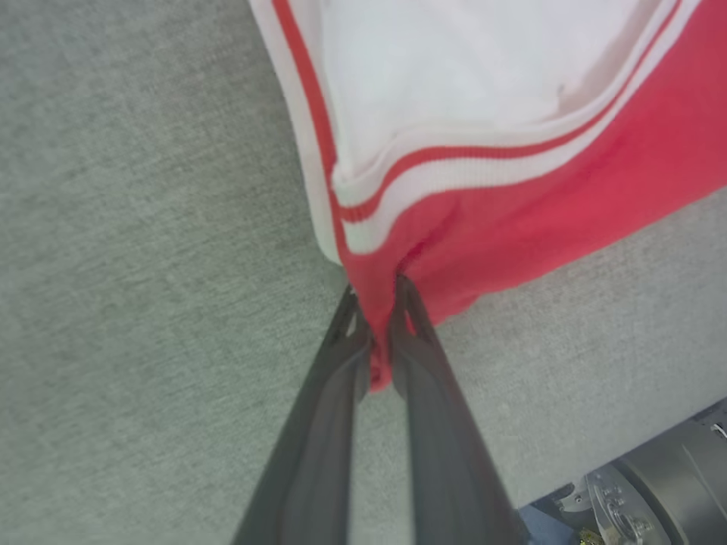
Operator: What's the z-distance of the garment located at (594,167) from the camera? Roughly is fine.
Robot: 4in
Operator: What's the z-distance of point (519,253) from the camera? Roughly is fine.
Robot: 4in
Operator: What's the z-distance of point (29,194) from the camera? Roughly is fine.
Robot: 4in
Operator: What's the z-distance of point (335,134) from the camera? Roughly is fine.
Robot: 4in
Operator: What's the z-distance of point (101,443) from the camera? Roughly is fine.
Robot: 5in
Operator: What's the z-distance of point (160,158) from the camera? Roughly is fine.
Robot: 4in
